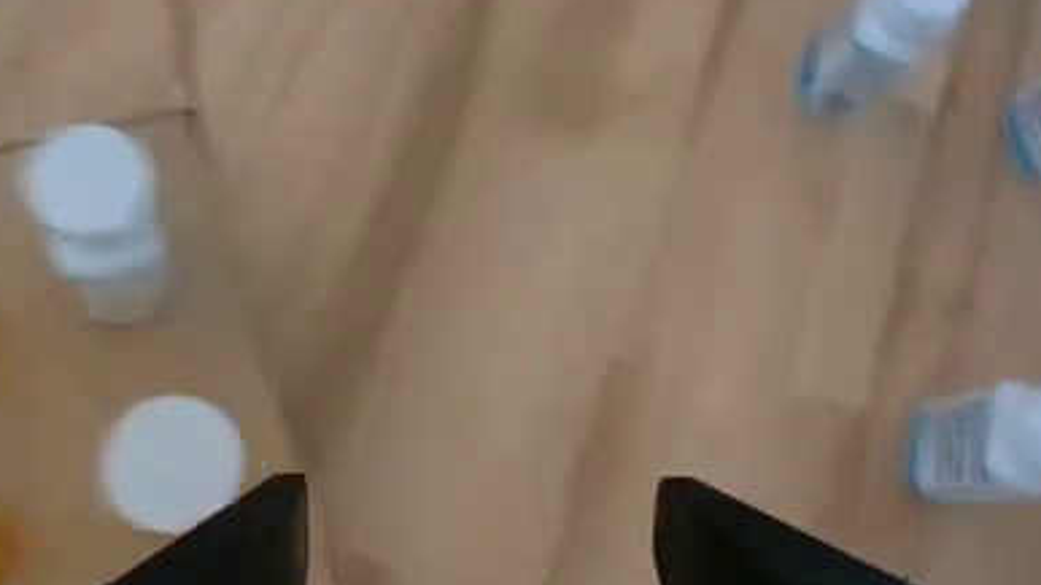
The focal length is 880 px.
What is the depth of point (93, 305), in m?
0.332
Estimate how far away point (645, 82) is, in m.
0.476
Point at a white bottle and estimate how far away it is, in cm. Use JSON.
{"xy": [864, 52], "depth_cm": 44.0}
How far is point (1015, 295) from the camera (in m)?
0.482
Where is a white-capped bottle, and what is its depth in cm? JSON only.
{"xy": [1015, 440], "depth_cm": 38.2}
